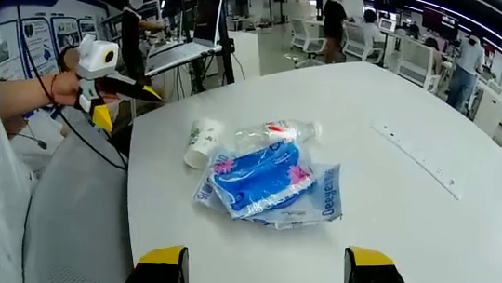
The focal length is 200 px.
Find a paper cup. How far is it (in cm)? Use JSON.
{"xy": [200, 142], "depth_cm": 34.0}
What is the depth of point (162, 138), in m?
0.459
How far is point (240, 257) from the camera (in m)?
0.241
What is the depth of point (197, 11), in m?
0.651
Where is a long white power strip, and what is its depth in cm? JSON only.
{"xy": [421, 159], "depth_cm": 34.4}
